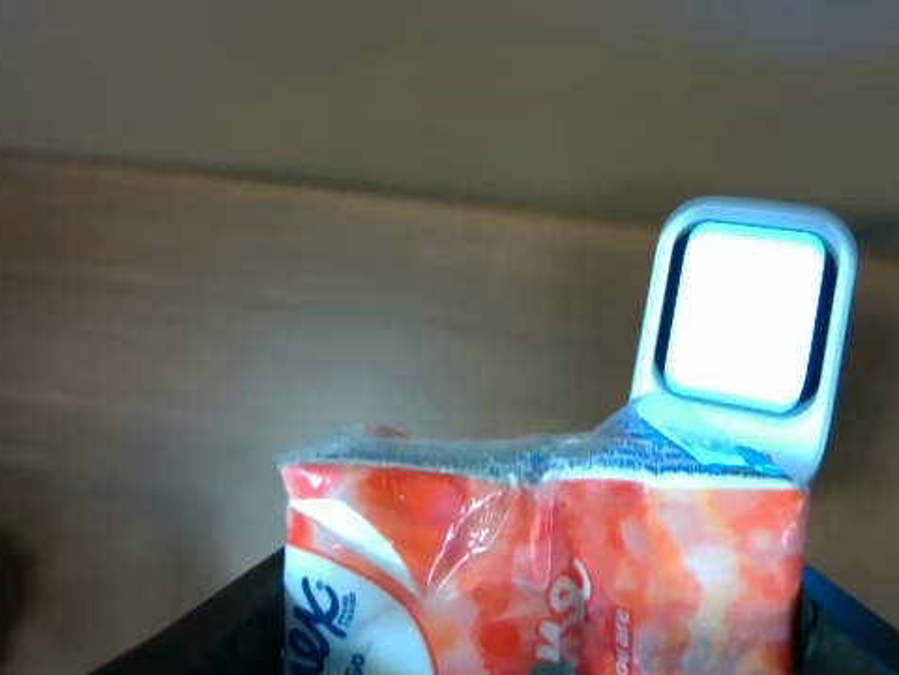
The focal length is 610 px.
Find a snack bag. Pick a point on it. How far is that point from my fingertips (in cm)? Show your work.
Where the fingertips would meet: at (534, 559), depth: about 9.5 cm
Snack bag: at (581, 554), depth: about 7.5 cm
Forward = object depth - fingertip depth = 7.5 - 9.5 = -2.0 cm
Right of the fingertips: about 0.6 cm
Down from the fingertips: about -0.8 cm
Straight-line distance = sqrt(forward^2 + right^2 + down^2) = sqrt((-2.0)^2 + 0.6^2 + (-0.8)^2) = 2.2 cm
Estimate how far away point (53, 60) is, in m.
0.41
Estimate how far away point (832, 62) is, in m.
0.26
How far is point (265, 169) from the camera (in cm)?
46.4
